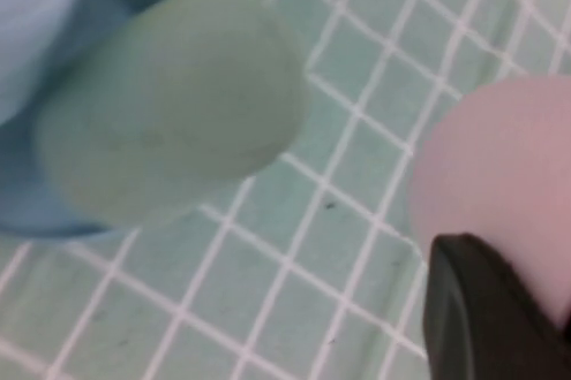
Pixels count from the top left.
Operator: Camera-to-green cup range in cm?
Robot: ~19.3 centimetres.
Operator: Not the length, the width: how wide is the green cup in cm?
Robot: ~5.6 centimetres.
